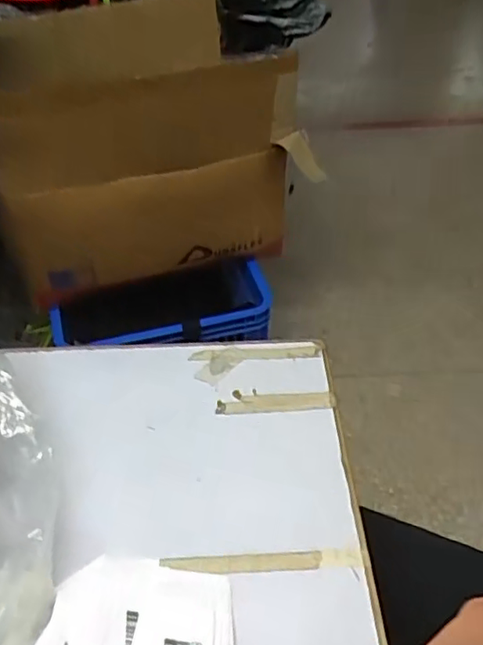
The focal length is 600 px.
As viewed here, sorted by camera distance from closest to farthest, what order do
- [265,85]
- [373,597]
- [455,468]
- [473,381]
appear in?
[373,597] → [265,85] → [455,468] → [473,381]

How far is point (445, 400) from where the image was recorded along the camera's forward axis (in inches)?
53.11

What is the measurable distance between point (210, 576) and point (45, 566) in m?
0.085

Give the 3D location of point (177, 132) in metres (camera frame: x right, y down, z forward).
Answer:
(-0.115, -0.338, 1.067)

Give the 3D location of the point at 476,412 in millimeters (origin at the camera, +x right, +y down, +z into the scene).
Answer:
(514, 198, 1328)

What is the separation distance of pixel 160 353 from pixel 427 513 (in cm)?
93.9

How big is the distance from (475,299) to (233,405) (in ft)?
4.560

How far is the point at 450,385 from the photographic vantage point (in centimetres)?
137.5

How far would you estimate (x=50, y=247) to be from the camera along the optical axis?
102.0cm

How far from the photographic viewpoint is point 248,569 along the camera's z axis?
1.015 ft

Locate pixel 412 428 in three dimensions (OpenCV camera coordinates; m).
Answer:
(0.369, 0.228, 1.297)

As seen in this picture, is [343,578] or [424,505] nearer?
[343,578]

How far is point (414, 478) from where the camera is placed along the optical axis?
121.7cm

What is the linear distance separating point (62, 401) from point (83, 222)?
66.7 cm

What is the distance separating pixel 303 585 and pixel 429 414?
1.088 m

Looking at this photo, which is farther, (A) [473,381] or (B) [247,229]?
(A) [473,381]

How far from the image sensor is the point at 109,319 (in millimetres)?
1168

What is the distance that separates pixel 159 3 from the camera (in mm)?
1127

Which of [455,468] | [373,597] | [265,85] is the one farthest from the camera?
[455,468]

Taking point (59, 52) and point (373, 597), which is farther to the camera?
point (59, 52)

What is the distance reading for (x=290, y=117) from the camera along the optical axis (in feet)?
3.411

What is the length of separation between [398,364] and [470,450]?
24.7 cm

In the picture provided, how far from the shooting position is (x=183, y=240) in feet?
3.641
